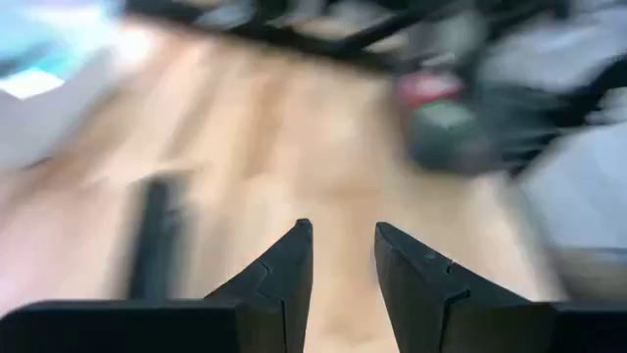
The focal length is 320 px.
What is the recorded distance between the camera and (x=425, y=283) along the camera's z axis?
6.7cm

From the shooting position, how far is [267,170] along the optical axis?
0.35 m

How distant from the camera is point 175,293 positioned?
24.0 cm

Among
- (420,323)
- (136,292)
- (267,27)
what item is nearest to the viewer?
(420,323)

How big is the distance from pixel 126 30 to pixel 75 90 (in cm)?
21.5

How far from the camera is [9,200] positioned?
0.847ft

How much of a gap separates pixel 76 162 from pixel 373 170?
1.029 feet

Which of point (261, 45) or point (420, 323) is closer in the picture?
point (420, 323)

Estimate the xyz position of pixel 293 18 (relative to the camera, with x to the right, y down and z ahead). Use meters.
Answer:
(-0.042, -0.293, 0.574)

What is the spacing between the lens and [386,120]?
1.566 ft

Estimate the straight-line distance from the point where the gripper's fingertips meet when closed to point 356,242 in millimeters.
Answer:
209

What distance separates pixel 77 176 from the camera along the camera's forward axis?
288 millimetres

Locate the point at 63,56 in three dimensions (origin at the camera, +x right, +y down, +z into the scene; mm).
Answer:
(-293, -143, 363)

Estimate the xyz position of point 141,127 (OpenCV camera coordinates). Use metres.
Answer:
(-0.193, -0.057, 0.348)

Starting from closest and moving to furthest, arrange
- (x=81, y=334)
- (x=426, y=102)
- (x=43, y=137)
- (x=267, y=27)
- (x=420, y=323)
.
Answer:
(x=81, y=334) < (x=420, y=323) < (x=43, y=137) < (x=426, y=102) < (x=267, y=27)

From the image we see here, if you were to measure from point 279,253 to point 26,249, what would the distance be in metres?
0.26

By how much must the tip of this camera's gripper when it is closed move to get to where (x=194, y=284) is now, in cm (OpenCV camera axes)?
(-10.6, 6.4, 13.8)

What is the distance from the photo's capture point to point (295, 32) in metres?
0.54

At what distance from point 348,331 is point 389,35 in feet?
1.58

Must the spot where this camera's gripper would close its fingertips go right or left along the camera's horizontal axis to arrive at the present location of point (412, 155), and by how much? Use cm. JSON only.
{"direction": "right", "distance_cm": 11.4}

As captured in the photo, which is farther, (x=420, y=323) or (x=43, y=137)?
(x=43, y=137)

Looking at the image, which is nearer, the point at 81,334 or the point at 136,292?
the point at 81,334

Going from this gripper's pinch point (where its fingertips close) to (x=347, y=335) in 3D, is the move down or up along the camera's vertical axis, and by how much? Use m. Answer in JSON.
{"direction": "down", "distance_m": 0.104}

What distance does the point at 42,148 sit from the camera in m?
0.28

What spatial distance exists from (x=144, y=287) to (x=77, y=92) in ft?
0.75

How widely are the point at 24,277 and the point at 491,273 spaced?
403 millimetres

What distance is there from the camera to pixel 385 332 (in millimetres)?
258
